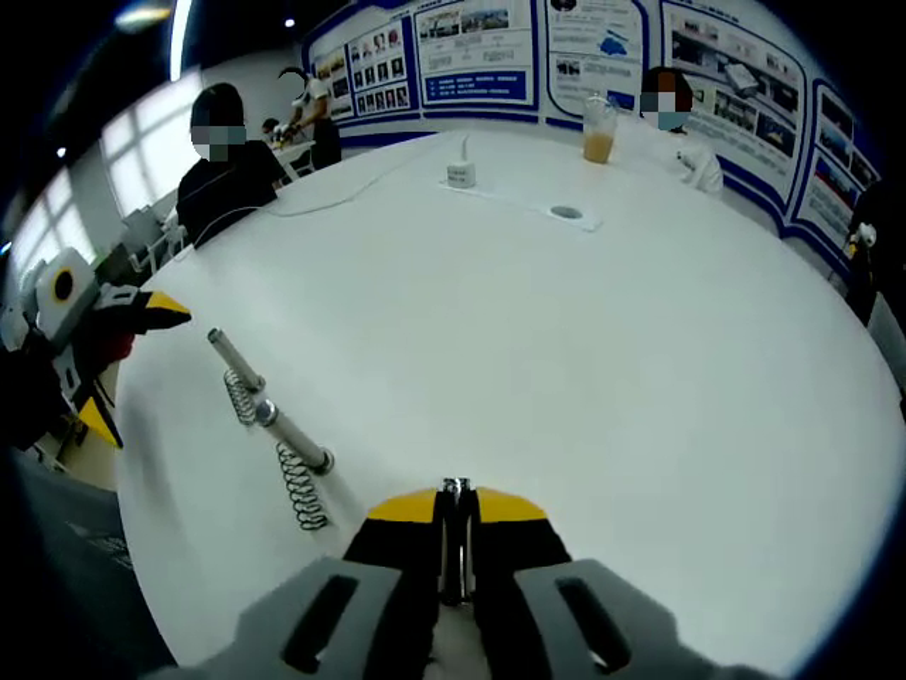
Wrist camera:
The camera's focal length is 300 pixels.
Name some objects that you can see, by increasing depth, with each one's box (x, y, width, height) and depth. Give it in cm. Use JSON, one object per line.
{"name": "metal spring", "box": [276, 442, 52, 89], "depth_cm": 12.6}
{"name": "silver metal cylinder", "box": [255, 400, 79, 75], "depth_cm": 13.8}
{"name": "silver metal cylinder", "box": [208, 327, 57, 65], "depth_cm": 14.4}
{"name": "metal spring", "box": [224, 368, 31, 58], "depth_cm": 17.2}
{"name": "white power adapter", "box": [447, 136, 29, 52], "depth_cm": 37.7}
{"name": "office chair", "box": [290, 147, 24, 30], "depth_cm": 169.4}

